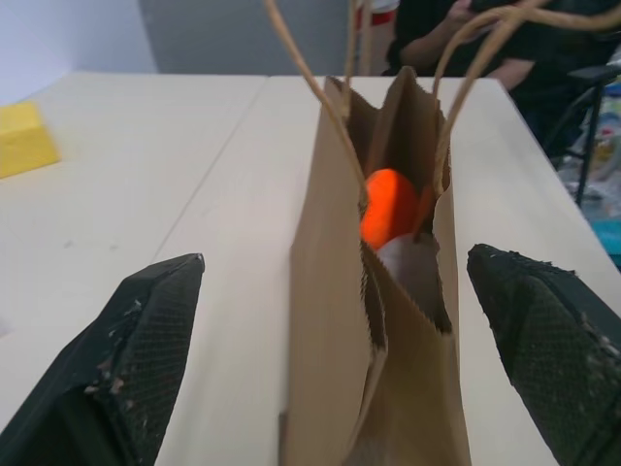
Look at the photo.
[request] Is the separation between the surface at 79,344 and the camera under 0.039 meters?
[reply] no
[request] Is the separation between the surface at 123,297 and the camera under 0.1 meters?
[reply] yes
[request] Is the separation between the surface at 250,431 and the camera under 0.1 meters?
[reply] no
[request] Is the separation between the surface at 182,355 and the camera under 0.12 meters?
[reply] yes
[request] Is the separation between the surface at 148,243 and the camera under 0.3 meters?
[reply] no
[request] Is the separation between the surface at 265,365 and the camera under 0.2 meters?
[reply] no
